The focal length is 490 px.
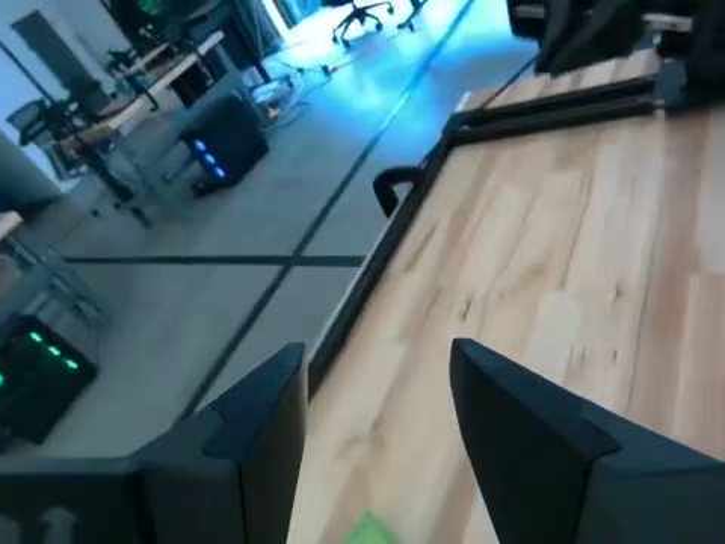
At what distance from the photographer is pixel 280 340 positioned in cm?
204.3

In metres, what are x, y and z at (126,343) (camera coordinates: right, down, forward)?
(-1.300, 0.394, 2.597)

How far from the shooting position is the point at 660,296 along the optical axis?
489 millimetres

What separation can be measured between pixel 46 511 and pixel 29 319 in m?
2.800

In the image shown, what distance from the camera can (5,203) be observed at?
466.6 centimetres

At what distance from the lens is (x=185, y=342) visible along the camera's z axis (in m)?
2.350

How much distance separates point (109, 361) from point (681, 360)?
8.845ft

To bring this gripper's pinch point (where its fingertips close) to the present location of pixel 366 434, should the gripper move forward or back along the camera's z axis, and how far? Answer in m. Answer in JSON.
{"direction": "forward", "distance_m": 0.413}

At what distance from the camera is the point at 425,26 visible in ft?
13.377

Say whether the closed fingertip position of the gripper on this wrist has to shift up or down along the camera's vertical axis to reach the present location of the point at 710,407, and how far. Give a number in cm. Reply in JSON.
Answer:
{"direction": "down", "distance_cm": 8.7}

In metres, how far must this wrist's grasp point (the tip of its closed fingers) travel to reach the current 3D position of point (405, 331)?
0.498

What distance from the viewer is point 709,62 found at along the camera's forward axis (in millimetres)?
617

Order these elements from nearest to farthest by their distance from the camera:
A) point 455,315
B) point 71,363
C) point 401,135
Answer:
point 455,315 < point 71,363 < point 401,135

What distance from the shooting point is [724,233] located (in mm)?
510

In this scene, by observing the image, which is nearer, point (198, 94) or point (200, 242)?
point (200, 242)

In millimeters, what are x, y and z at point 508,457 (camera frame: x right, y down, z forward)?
(23, 30, 80)

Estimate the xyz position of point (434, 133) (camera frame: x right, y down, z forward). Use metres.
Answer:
(0.390, -0.762, 2.736)

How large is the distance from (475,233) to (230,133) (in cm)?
310.0

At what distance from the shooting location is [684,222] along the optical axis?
0.540m

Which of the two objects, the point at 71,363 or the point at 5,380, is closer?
the point at 5,380

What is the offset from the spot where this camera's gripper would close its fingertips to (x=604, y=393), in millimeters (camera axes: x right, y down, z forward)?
(212, 88, 336)

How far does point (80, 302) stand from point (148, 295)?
0.427 metres

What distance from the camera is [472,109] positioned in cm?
89.2

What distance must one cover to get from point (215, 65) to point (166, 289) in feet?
6.082

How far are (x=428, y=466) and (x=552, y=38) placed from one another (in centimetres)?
41.9

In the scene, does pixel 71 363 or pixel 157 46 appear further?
pixel 157 46

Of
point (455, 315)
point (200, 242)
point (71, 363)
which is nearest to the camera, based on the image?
point (455, 315)
